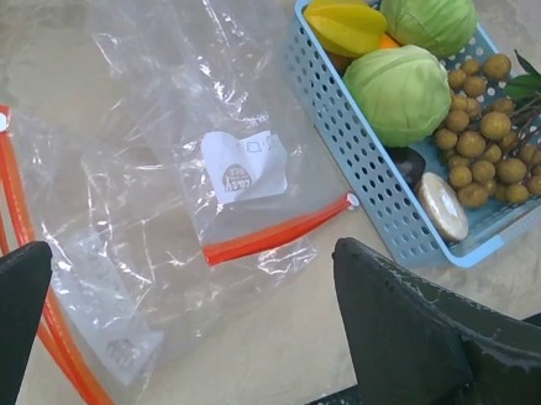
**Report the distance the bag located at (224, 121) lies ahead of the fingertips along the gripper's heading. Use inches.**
about 7.2 inches

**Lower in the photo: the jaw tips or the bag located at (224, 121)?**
the jaw tips

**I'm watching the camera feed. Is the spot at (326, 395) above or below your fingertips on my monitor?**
below

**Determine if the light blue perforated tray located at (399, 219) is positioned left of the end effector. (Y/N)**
N

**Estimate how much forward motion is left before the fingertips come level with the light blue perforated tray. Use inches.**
about 7.3 inches

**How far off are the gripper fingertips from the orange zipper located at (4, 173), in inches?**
about 9.6 inches

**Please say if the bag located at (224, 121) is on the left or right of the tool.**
right

